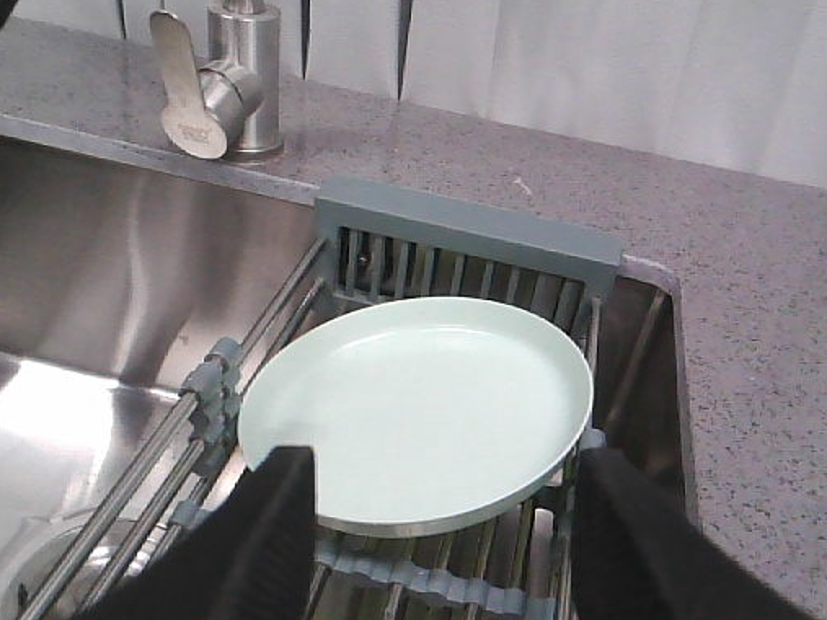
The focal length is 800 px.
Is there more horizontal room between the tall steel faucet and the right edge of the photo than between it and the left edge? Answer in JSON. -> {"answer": "yes"}
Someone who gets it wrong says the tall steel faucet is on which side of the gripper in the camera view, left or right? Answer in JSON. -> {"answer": "right"}
